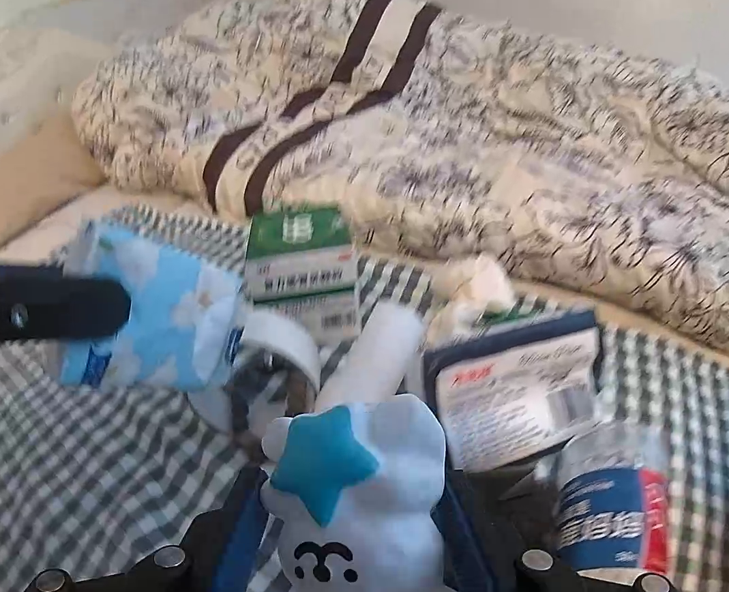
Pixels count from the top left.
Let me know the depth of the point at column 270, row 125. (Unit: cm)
About 56.7 cm.
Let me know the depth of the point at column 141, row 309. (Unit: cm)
About 12.1 cm.
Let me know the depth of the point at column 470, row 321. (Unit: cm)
About 28.3 cm.
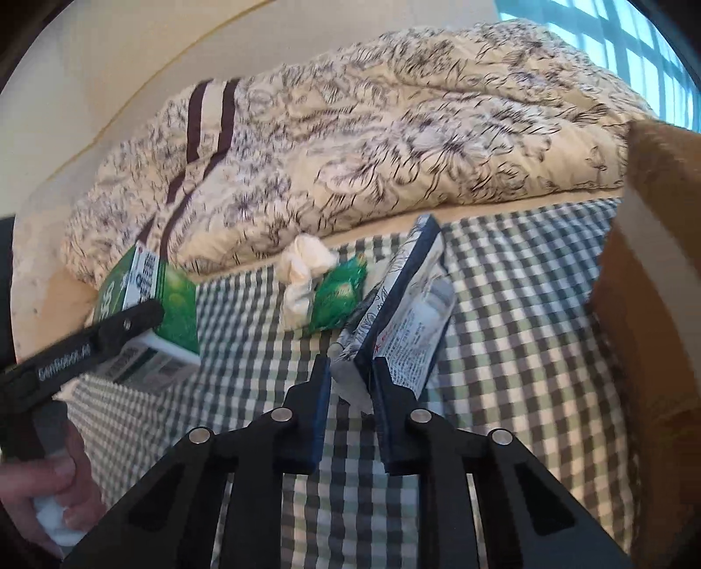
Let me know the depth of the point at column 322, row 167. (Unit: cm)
About 29.2 cm.
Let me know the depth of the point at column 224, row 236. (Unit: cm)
About 32.9 cm.
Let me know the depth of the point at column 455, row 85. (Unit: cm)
About 32.3 cm.
